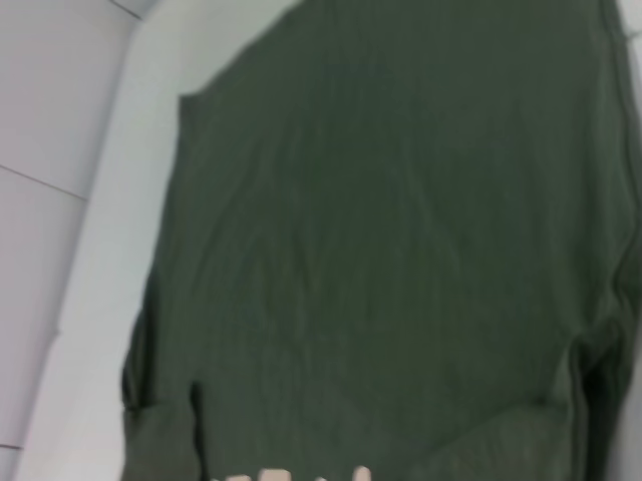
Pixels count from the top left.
Find the depth of the spot at pixel (156, 259).
(A) 67.8 cm (B) 39.5 cm
-> A
Could you estimate how far the spot at pixel (625, 346) is from the camera?
(A) 17.2 cm (B) 7.5 cm (C) 26.2 cm (D) 11.4 cm
-> C
Depth of the spot at pixel (475, 62) from the viewer?
(A) 40.3 cm (B) 77.6 cm
-> A
What distance separates the spot at pixel (182, 30) from the camera?
(A) 275.7 cm (B) 93.1 cm (C) 160.2 cm (D) 54.1 cm
-> B
